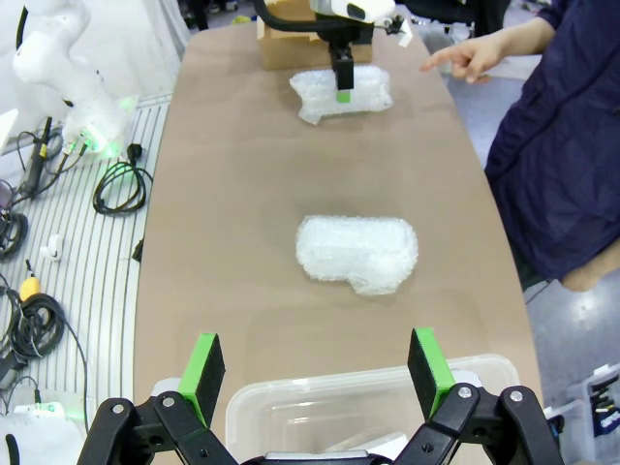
Q1. If I'm looking through this camera, how far away is the brown tabletop at <224, 243>? Use a full sentence.
A1. In this image, the depth of the brown tabletop at <224, 243> is roughly 53.9 cm.

Q2. How far away does the point at <46, 387> sit from the point where this was shot? Use a full sentence.
A2. Looking through the camera, the point at <46, 387> is about 55.5 cm away.

Q3. How far away from the viewer does the point at <308, 278> sit? Use a full sentence.
A3. The camera sees the point at <308, 278> at a depth of 50.8 cm.

Q4. From where the camera stands, is the point at <591, 85> or the point at <117, 166> closer? Use a full sentence.
A4. Comparing the point at <591, 85> and the point at <117, 166>, the smaller distance from the camera belongs to the point at <591, 85>.

Q5. If you stretched a string from the point at <591, 85> straight to the brown tabletop at <224, 243>, how long would it be? Use a full sentence.
A5. Between the point at <591, 85> and the brown tabletop at <224, 243>, the distance is 63.6 cm.

Q6. What's the depth of the point at <474, 53> in this frame? Use a full sentence.
A6. The estimated depth of the point at <474, 53> from the camera is 52.4 cm.

Q7. From where the camera is, is the point at <501, 384> the more distant one compared to the point at <446, 18>?
A7. no

